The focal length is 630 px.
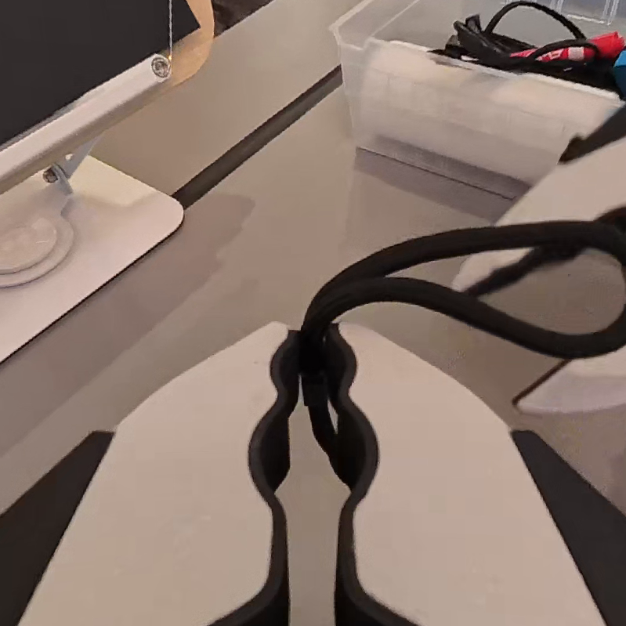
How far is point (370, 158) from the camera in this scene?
1.812 feet

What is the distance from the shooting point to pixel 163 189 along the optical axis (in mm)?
548

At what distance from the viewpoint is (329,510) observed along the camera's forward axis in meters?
0.334

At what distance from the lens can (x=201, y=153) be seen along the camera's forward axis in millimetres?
578

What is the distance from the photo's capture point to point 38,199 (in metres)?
0.543
